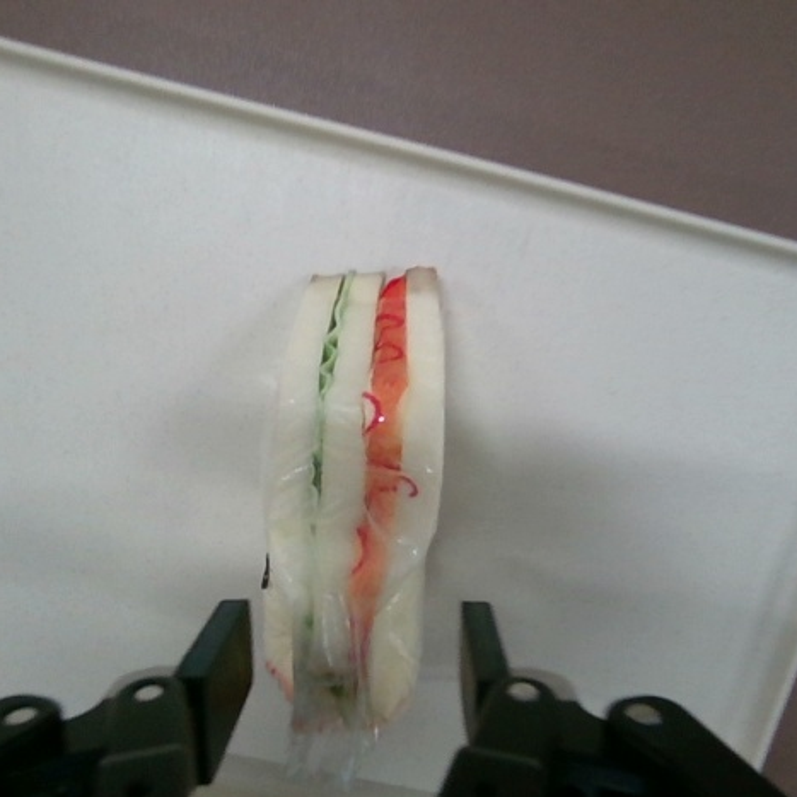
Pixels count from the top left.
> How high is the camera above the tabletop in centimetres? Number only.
24.5
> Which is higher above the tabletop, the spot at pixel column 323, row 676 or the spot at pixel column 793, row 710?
spot at pixel column 323, row 676
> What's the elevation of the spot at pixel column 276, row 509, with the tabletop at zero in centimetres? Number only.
6.8
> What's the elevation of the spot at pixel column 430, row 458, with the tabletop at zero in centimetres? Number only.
6.4
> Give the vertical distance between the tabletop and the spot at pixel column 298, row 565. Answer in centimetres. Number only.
7.7
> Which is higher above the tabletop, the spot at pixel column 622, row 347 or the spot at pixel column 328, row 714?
spot at pixel column 328, row 714
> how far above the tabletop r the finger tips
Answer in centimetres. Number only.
9.4
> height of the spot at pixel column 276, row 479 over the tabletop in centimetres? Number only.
6.4
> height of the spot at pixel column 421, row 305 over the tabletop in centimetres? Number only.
2.8
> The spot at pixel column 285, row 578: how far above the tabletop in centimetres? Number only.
7.8
